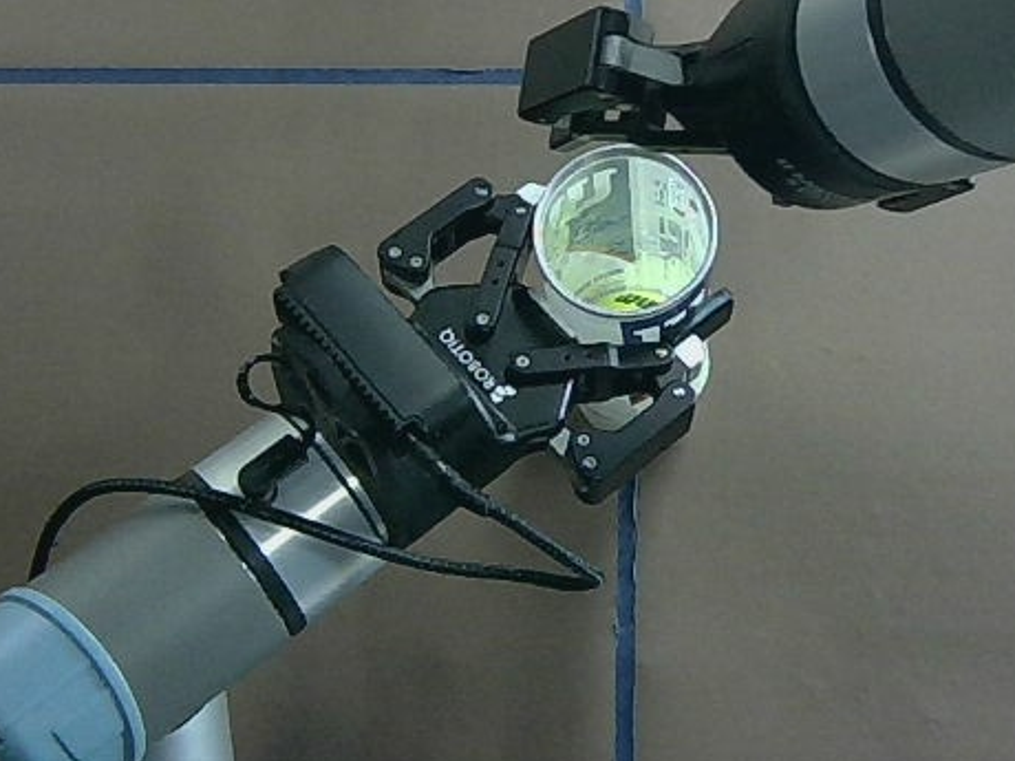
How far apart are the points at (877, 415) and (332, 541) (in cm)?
34.5
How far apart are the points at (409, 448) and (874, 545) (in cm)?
34.4
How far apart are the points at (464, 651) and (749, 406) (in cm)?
19.5
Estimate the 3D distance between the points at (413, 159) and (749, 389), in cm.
23.3
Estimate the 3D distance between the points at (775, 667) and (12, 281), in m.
0.465
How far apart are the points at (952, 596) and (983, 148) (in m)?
0.455
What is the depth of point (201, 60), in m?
0.899
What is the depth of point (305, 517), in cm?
56.9
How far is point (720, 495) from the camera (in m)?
0.817
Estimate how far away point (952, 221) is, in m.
0.868
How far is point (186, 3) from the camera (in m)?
0.914
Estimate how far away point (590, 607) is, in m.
0.788
